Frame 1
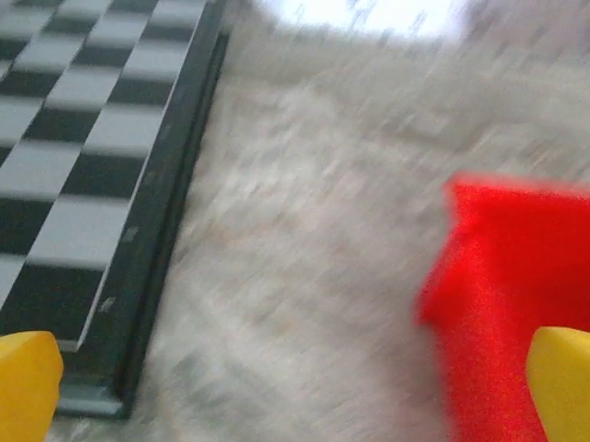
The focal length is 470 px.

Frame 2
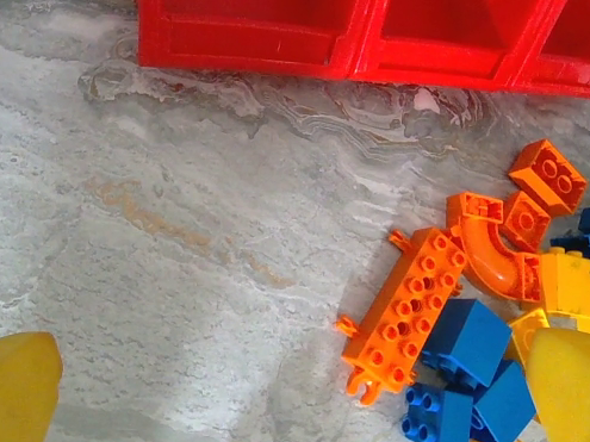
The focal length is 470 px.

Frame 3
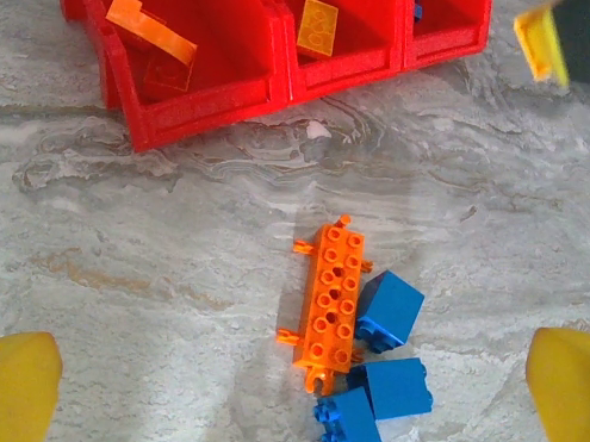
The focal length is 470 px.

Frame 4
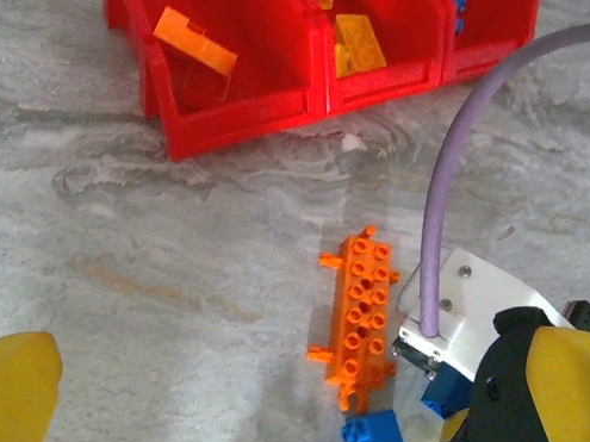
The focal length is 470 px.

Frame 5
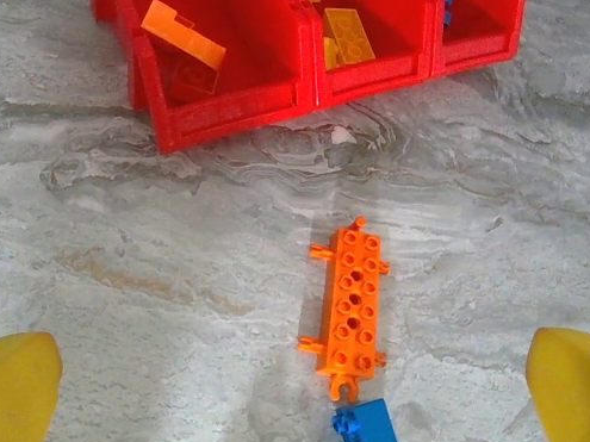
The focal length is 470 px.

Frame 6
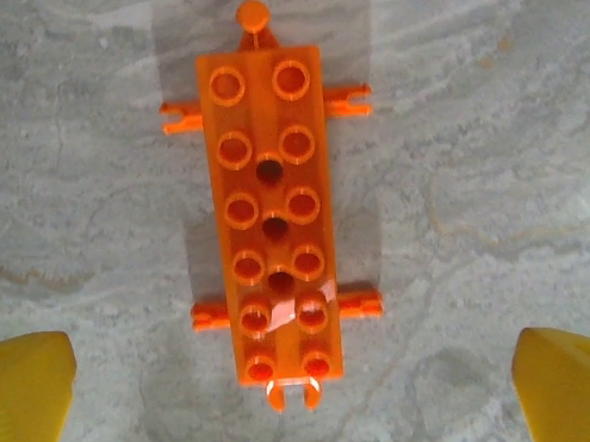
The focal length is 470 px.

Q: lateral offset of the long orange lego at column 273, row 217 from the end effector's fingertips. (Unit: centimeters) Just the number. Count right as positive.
-0.5
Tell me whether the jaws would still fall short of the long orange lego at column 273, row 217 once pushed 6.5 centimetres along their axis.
No
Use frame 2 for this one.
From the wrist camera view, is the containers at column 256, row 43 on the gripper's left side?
Yes
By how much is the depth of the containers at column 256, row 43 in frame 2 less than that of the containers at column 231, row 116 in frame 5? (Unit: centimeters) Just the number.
7.9
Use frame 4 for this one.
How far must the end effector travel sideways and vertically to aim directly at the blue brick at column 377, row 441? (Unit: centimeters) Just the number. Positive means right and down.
(4.9, 16.7)
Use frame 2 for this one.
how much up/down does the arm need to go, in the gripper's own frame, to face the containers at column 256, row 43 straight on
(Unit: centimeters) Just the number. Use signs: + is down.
-3.1
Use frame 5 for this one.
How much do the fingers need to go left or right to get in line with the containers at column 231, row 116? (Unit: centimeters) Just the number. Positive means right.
-4.1
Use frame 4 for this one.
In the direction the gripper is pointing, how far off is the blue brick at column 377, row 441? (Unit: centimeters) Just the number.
10.0
